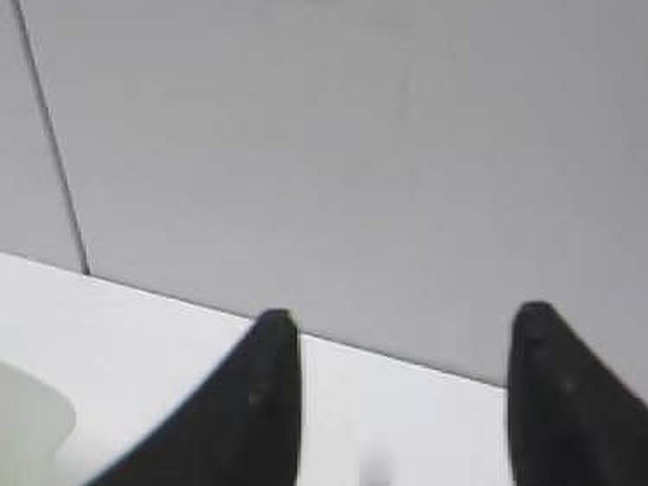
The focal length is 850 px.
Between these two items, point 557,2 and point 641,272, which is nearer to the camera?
point 557,2

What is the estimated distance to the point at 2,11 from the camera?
39.4cm

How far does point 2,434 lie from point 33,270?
0.167 m

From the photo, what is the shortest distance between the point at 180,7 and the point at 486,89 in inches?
5.20

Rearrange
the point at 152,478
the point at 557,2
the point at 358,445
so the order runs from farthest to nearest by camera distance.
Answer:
the point at 358,445 > the point at 557,2 > the point at 152,478

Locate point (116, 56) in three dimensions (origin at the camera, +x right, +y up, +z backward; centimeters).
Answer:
(-9.0, 8.2, -38.0)

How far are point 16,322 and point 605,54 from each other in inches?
12.01

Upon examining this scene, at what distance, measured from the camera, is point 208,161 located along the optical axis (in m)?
0.386

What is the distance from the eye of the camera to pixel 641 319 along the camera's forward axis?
1.056 ft

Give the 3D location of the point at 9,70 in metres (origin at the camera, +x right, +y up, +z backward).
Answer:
(-0.144, 0.081, -0.411)

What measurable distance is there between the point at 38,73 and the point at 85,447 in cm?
17.0

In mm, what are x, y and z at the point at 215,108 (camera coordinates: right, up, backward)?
(-46, 58, -369)

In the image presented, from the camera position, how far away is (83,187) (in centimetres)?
43.0

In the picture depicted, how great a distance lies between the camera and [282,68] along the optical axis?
0.343 meters

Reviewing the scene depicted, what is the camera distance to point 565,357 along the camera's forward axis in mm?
101

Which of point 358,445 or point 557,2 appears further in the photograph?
point 358,445

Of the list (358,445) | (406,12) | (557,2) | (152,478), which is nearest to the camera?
(152,478)

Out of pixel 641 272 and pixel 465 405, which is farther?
pixel 465 405

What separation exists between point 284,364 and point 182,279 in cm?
33.3

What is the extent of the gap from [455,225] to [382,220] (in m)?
0.033

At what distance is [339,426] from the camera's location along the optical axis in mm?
348

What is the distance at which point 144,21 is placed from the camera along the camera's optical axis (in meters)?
0.363

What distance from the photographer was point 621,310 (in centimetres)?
32.5
